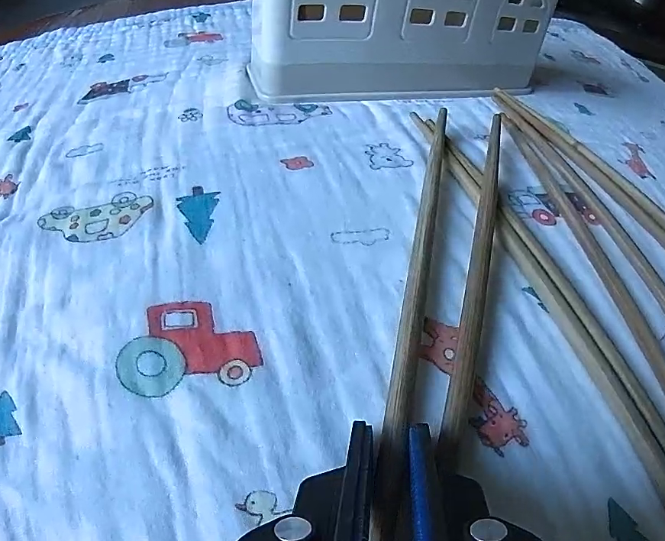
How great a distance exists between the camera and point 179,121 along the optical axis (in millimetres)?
235

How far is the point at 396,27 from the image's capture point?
238mm

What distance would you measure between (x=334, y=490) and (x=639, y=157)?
0.295 m

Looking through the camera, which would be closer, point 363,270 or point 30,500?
point 30,500

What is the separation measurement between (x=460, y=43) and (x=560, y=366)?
20.3 cm

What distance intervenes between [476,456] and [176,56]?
314 mm

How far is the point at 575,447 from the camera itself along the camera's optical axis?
12.6 centimetres

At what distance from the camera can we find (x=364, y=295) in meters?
0.161

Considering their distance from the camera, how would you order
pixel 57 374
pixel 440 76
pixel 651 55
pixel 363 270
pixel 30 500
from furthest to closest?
pixel 651 55
pixel 440 76
pixel 363 270
pixel 57 374
pixel 30 500

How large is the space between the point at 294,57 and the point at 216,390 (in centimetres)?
18.7

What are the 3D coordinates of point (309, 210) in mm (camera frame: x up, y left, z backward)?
(24, 9, -189)

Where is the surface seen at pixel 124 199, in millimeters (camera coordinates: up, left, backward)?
(32, 91, -190)

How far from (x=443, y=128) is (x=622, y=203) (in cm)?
10.5

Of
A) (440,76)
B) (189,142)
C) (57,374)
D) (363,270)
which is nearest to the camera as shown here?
(57,374)

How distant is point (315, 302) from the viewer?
0.157m

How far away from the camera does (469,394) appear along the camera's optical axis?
136 millimetres

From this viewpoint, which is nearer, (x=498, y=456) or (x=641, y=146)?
(x=498, y=456)

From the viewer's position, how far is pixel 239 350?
14.3cm

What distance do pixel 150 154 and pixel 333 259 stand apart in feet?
0.369

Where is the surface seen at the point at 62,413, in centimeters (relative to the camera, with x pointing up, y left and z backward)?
(-4.1, 8.4, -12.2)

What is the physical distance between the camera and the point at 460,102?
0.275 m

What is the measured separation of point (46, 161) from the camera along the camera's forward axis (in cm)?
21.1

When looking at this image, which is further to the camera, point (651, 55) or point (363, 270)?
point (651, 55)
